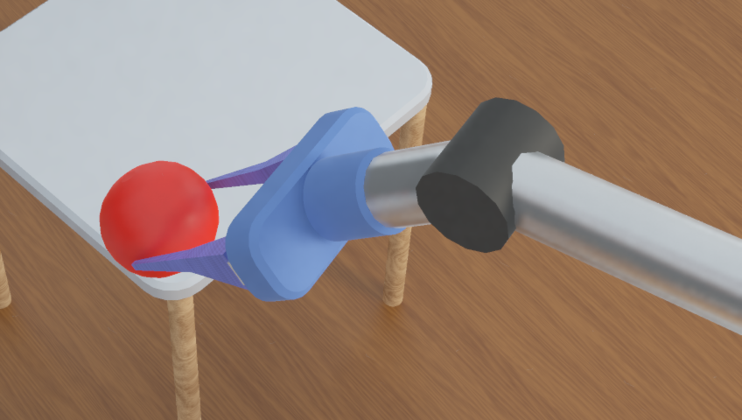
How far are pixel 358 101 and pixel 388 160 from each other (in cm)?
102.6

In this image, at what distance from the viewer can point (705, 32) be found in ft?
8.48

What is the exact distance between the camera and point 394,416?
7.031ft

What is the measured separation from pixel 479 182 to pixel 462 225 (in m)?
0.04

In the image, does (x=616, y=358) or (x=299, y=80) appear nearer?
(x=299, y=80)

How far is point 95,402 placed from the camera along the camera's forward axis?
2131 mm

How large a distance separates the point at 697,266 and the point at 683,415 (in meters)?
1.48

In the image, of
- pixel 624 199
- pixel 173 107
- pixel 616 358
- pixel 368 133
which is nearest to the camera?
pixel 624 199

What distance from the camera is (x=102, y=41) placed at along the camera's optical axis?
1894 mm

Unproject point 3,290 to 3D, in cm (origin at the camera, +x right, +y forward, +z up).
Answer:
(-49.4, 218.1, -10.8)

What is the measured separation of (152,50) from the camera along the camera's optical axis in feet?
6.20

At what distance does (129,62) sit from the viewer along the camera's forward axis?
73.91 inches

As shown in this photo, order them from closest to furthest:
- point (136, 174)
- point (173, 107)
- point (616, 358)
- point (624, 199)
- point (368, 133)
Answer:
point (624, 199) → point (368, 133) → point (136, 174) → point (173, 107) → point (616, 358)

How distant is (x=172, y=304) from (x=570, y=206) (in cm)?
101.8

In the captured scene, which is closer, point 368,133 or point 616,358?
point 368,133

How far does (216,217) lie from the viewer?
0.99 m

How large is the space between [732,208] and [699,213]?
0.169 feet

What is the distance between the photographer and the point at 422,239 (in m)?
2.32

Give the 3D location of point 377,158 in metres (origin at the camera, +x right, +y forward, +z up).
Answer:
(0.003, 0.849, 0.027)

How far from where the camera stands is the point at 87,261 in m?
2.26

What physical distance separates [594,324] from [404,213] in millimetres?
1452

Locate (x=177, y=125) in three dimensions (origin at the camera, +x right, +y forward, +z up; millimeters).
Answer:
(-218, 1826, 95)

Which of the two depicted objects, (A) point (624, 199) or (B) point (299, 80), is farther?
(B) point (299, 80)
